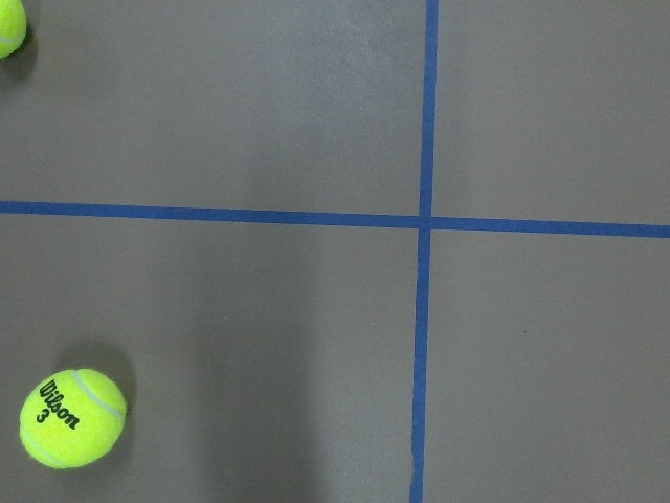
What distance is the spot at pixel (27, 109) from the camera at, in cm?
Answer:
41 cm
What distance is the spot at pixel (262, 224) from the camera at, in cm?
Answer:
40 cm
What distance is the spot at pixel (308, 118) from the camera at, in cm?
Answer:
40 cm
